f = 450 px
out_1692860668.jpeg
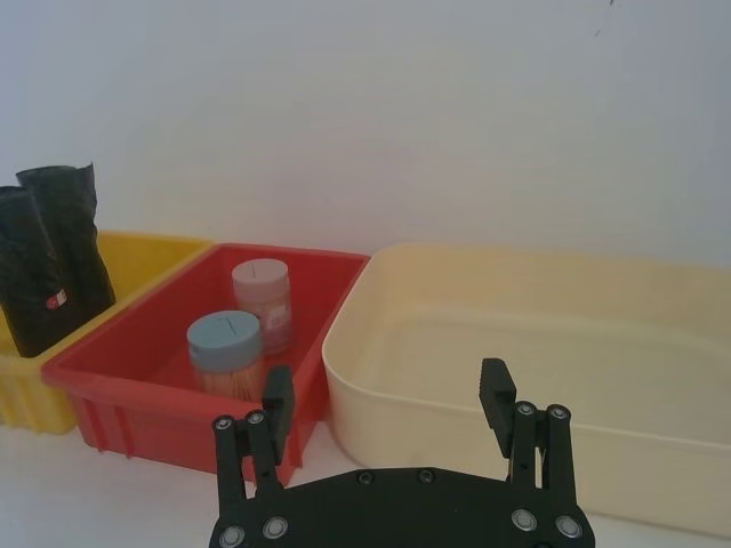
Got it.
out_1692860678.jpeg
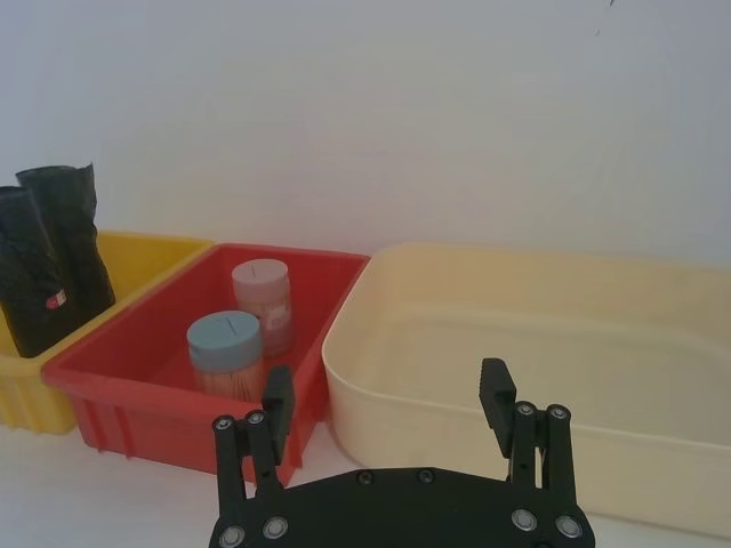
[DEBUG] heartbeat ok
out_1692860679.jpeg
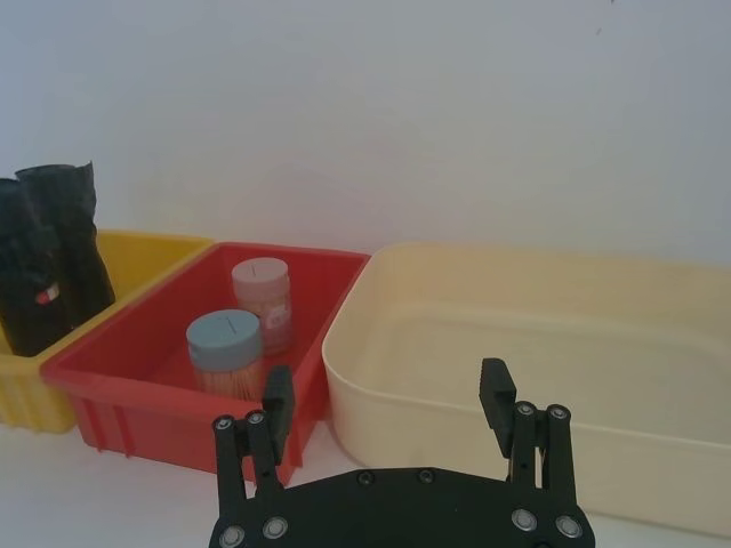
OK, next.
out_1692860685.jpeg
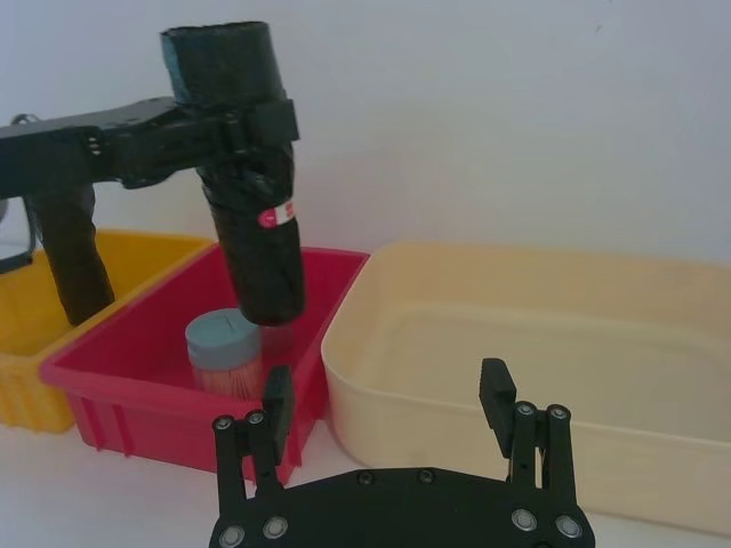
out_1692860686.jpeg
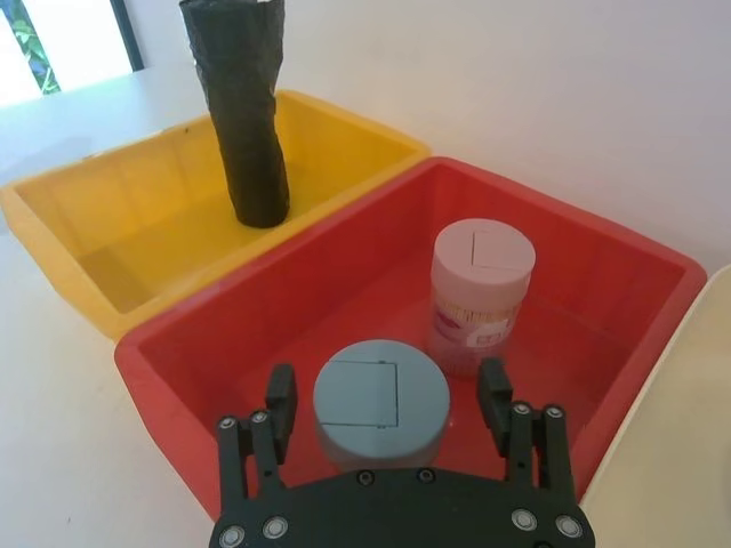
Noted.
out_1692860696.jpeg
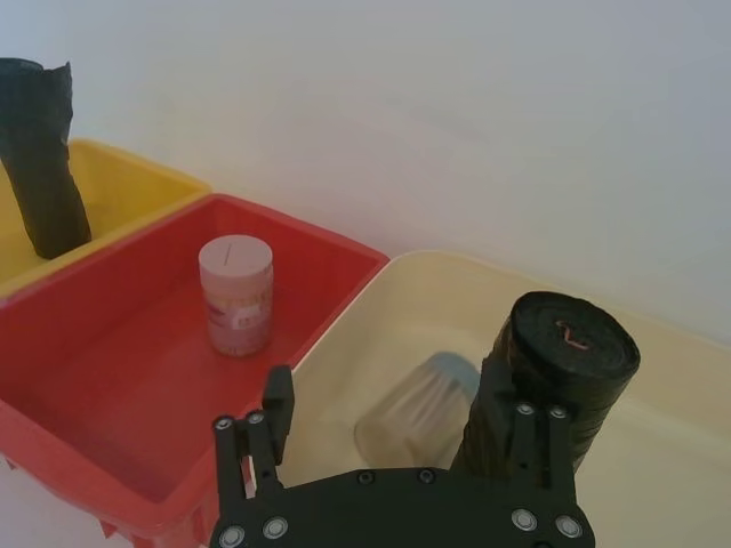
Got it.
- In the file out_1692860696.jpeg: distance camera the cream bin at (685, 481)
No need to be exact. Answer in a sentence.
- I'd say 30 cm.
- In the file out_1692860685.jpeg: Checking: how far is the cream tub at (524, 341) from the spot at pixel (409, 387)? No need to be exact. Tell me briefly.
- Straight line: 13 cm.
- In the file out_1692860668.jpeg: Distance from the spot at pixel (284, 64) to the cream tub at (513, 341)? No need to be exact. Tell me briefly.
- Estimated: 37 cm.
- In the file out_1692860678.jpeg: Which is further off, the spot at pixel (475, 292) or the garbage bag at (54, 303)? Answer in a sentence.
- The spot at pixel (475, 292) lies farther out.
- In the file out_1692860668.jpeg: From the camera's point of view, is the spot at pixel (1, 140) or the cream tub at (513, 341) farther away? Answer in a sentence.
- My answer is the spot at pixel (1, 140).
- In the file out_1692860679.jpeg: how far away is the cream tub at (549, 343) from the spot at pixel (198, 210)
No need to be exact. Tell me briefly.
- ~43 cm
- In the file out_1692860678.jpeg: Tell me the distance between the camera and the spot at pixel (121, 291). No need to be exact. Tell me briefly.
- Roughly 53 cm.
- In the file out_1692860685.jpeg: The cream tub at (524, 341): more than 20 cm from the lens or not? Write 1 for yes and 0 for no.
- 1
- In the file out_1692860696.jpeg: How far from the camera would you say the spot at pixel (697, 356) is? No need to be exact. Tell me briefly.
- 31 cm from the camera.
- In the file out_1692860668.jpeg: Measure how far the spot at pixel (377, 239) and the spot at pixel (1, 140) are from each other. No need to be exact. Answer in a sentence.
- It's about 52 cm.
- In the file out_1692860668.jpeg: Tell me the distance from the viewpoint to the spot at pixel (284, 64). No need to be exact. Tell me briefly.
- Estimated at 47 cm.
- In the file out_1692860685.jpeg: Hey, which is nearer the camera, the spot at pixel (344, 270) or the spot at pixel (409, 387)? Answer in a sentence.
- The closer one is the spot at pixel (409, 387).
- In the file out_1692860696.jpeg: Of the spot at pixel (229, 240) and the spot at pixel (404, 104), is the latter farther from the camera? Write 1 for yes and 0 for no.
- 1
